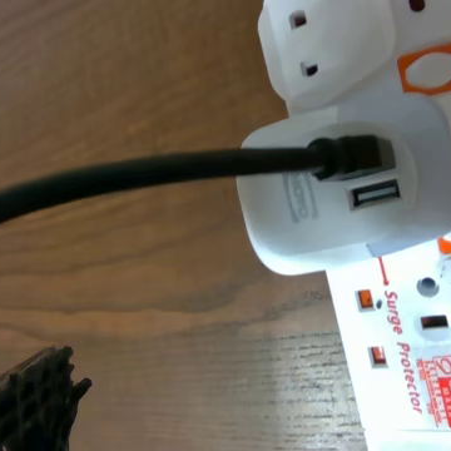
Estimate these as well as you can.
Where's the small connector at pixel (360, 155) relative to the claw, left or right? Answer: Hmm, right.
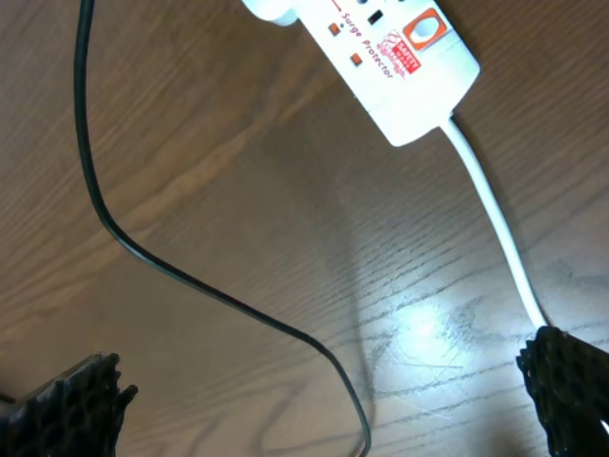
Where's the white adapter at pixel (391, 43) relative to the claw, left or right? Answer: Hmm, right.
